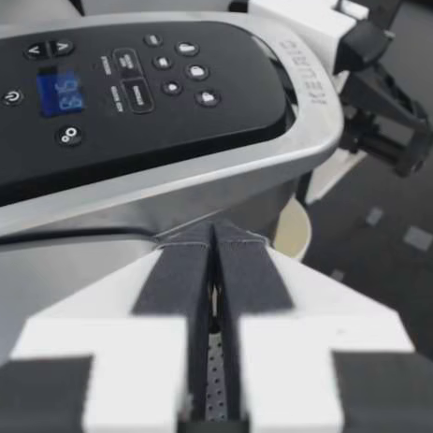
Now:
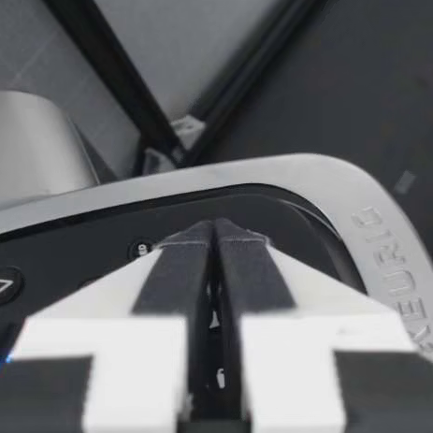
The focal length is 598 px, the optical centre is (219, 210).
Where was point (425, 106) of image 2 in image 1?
hidden
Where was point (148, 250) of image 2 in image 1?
[156, 39]
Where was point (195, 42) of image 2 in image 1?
hidden
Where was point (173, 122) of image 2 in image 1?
hidden
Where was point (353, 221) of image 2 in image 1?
[279, 44]
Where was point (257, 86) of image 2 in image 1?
hidden
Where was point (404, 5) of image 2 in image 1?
hidden
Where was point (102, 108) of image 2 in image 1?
hidden
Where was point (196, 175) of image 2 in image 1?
[184, 14]
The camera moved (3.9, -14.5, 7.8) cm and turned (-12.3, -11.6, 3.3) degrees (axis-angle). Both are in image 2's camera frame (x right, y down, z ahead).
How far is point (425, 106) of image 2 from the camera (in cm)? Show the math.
In image 1: hidden, so can't triangulate
Depth: about 49.5 cm
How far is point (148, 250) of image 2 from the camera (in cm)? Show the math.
In image 1: (156, 39)
Lens distortion: small
With the camera's turn undone = (156, 39) rotated by (12.3, 11.6, -3.3) degrees = (263, -110)
Parallax in y = -110 - 250 = -360 px
Pixels from centre = -110 - 210 = -320 px
Depth = (focal length * move down - pixels from centre * move ahead) / parallax = (598 * (-14.5) - (-320) * 7.8) / (-360) = (-8671 - (-2496)) / (-360) = -6175 / (-360) = 17.2 cm
